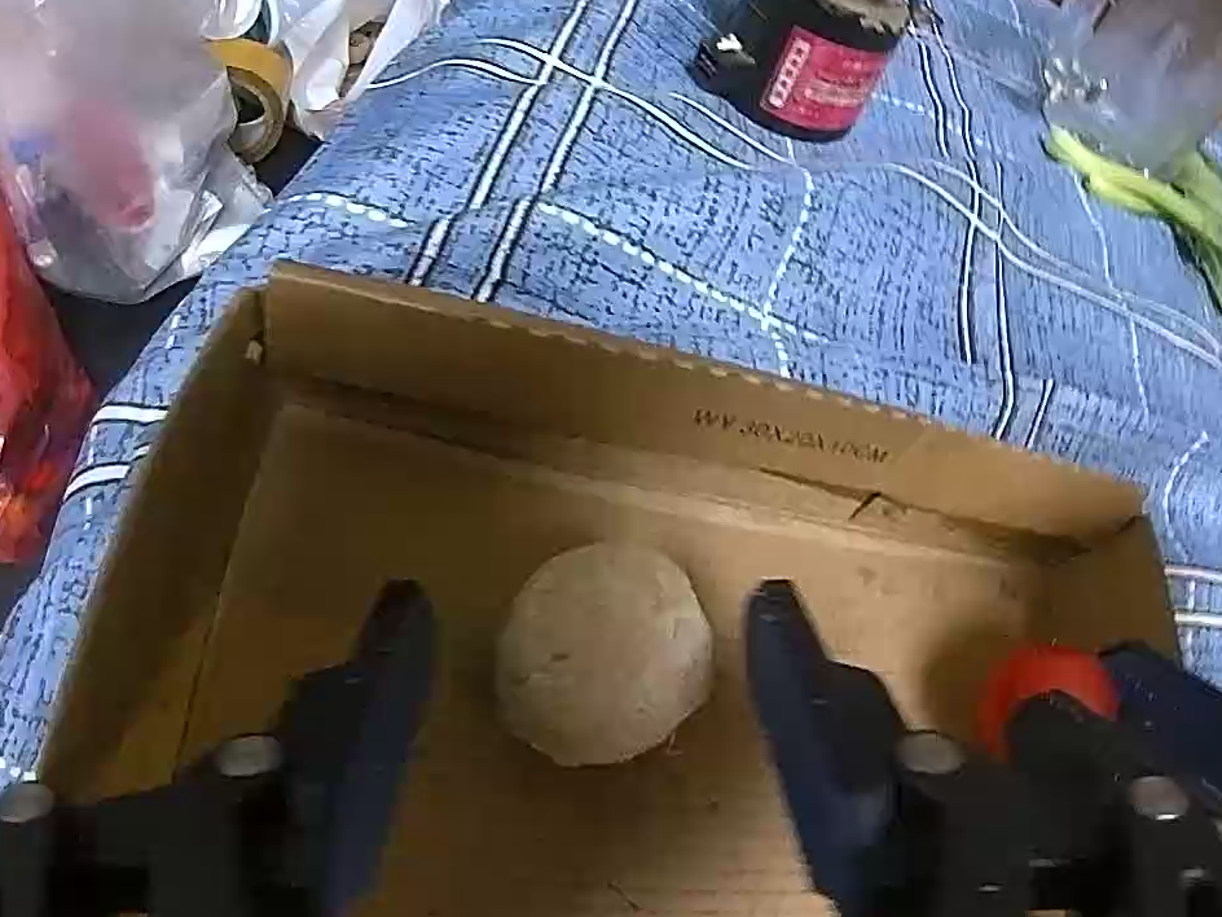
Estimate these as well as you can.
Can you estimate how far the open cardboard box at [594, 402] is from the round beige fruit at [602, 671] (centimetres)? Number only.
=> 5.3
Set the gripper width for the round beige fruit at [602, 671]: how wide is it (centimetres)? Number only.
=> 3.3
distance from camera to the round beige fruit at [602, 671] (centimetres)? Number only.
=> 10.9
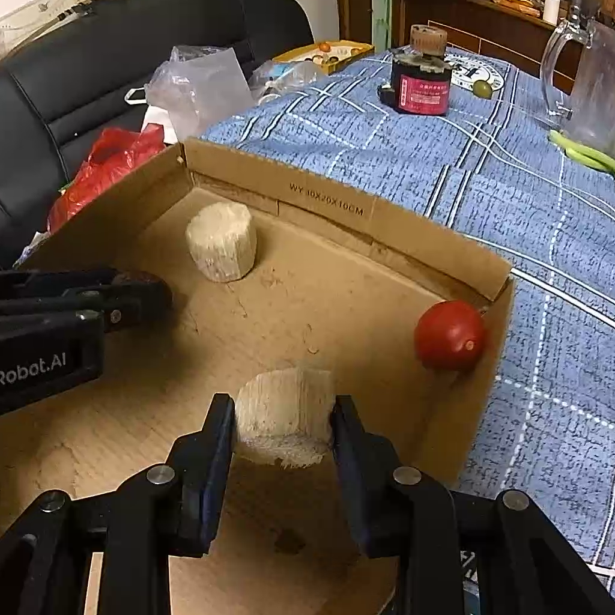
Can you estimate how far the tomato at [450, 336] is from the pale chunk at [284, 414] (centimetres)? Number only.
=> 7.5
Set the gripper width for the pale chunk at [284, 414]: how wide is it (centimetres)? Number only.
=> 2.9
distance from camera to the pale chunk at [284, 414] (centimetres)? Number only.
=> 10.6
